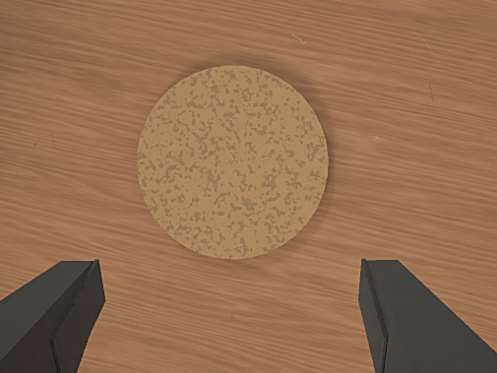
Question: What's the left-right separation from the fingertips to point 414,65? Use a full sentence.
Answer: For the fingers to line up with point 414,65, the hand should shift 7.9 cm right.

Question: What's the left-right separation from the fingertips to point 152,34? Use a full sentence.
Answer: For the fingers to line up with point 152,34, the hand should shift 5.1 cm left.

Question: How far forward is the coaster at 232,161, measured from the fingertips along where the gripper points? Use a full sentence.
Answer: Looking down the gripper's axis, the fingertips are behind the coaster at 232,161 by 13.5 cm.

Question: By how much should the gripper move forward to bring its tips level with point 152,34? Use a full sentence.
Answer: Along the tool axis, point 152,34 sits beyond the tool tip by 16.8 cm.

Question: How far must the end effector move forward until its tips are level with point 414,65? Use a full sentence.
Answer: Moving straight along its axis, the tool tip reaches the level of point 414,65 after 14.9 cm.

